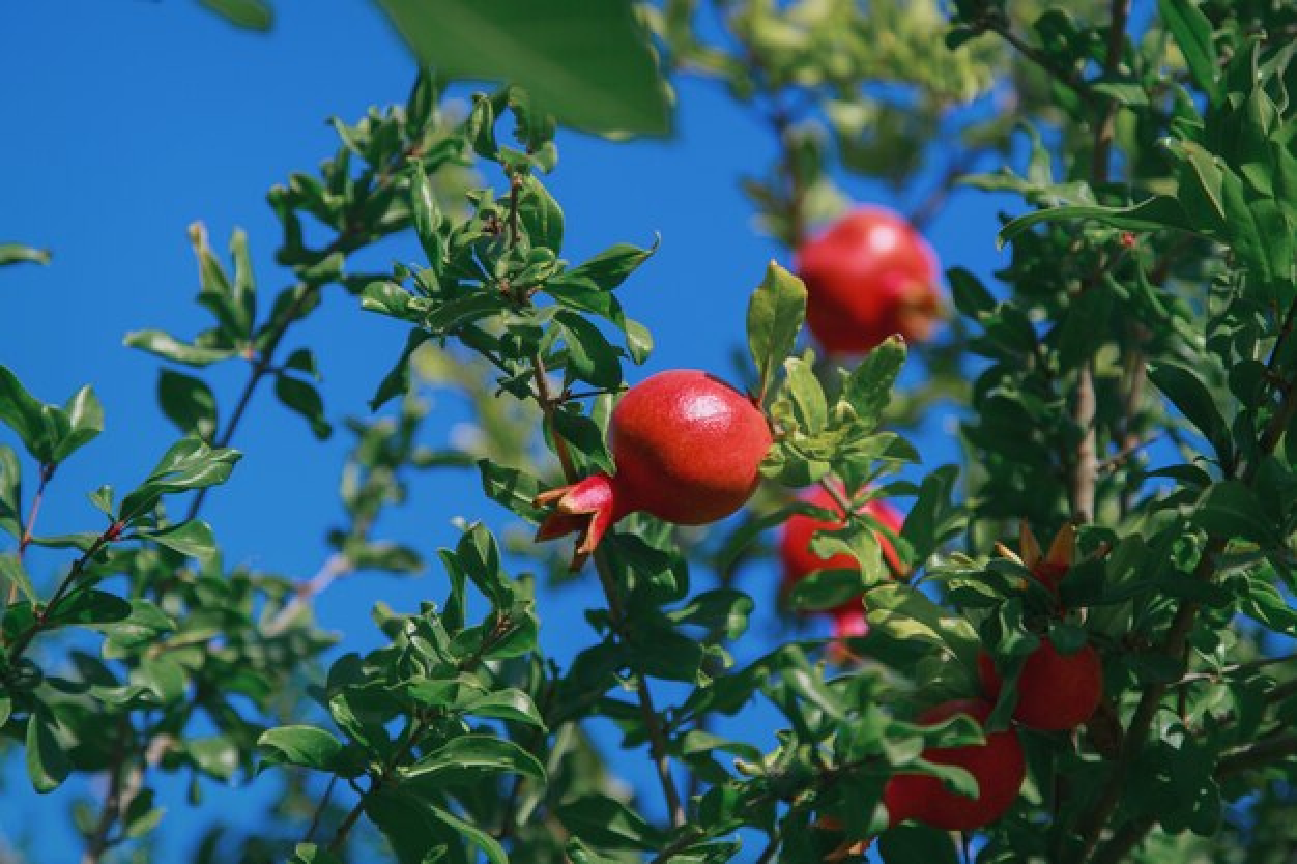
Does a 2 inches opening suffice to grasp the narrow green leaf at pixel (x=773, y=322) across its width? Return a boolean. True
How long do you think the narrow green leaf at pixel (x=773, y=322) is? 2.3 inches.
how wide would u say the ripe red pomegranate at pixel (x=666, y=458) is 2.5 inches.
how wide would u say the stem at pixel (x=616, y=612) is 0.2 inches.
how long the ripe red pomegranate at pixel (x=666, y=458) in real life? 4.2 inches.
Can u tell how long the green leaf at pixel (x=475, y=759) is 2.1 inches.
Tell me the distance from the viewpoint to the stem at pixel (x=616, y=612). 43.5 inches.
